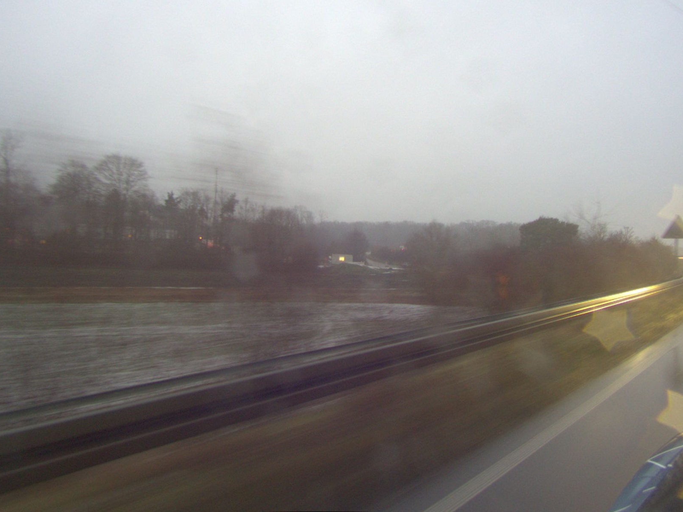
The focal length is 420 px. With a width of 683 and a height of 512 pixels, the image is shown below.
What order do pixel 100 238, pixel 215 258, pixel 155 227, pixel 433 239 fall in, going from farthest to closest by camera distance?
pixel 433 239 → pixel 215 258 → pixel 155 227 → pixel 100 238

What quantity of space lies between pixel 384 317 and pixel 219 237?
389cm

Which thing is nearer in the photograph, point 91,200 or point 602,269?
point 91,200

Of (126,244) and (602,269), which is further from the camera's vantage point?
(602,269)

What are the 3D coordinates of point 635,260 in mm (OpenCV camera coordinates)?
(16249, 213, 24368)

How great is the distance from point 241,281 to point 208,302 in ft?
2.73

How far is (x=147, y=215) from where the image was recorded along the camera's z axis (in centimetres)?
572

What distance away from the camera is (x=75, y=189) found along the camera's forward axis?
18.5ft

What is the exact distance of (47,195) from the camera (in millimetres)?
4713

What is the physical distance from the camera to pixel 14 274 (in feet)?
12.7

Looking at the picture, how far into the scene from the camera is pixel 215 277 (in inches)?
261

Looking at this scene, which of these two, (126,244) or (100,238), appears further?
(126,244)

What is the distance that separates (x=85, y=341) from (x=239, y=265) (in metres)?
22.4

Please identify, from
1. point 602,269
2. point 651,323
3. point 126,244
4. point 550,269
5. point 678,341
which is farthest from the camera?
point 602,269

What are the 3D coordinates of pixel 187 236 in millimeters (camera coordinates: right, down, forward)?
(-2196, -270, 5913)

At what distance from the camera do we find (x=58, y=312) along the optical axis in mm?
4753

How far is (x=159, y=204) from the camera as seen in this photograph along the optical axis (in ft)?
19.0

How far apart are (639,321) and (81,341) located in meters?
26.3

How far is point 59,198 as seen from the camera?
4637 mm

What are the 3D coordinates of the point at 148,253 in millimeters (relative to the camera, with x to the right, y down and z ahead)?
(-2576, -37, 5524)

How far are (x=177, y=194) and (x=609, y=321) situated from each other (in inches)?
369

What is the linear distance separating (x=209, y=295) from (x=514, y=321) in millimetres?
9193

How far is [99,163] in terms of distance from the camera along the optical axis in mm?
5789
